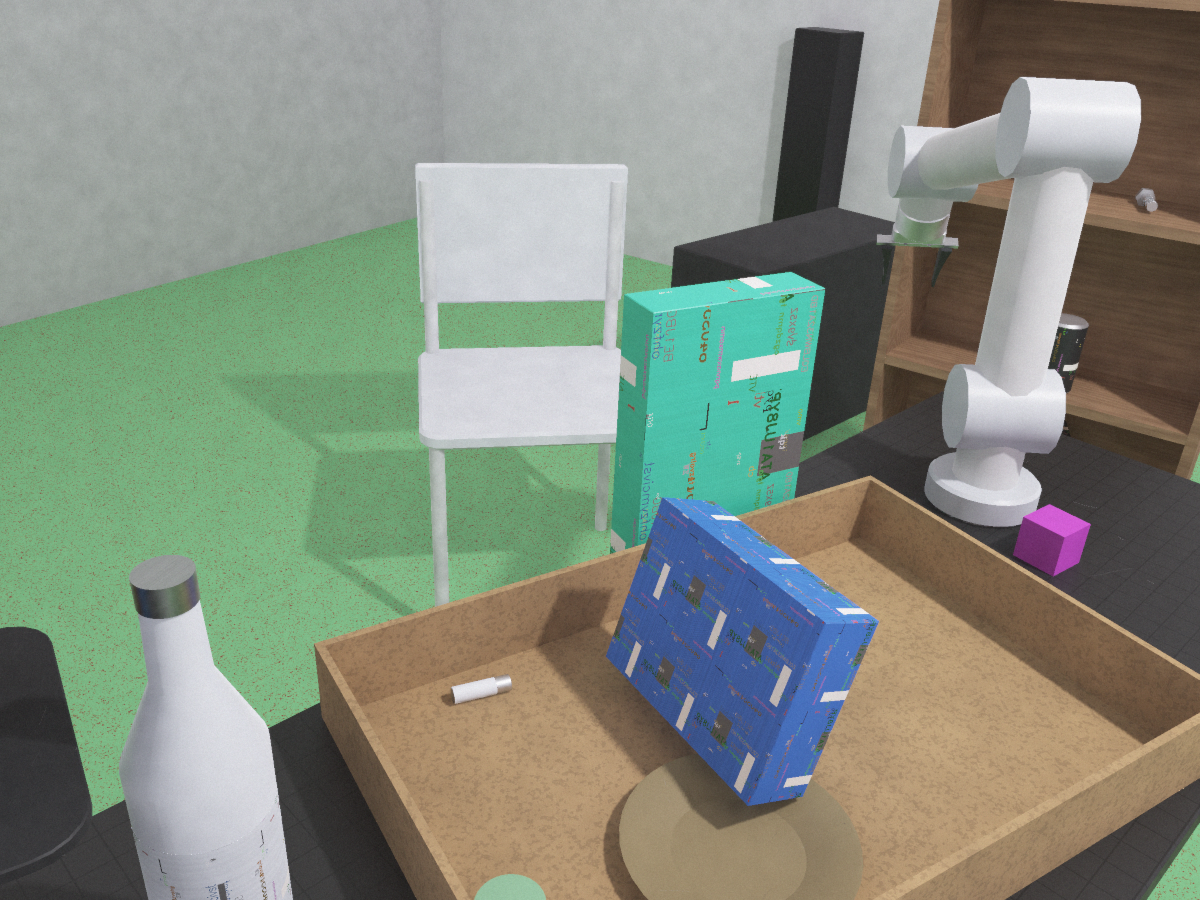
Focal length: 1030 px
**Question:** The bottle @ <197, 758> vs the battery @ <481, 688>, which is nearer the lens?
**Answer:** bottle

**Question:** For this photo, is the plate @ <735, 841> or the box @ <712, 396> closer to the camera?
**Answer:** plate

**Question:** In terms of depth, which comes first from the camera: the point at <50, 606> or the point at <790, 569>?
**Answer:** point at <790, 569>

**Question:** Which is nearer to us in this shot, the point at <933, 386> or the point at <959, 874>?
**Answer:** point at <959, 874>

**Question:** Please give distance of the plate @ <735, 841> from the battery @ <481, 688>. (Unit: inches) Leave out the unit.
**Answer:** 9.6

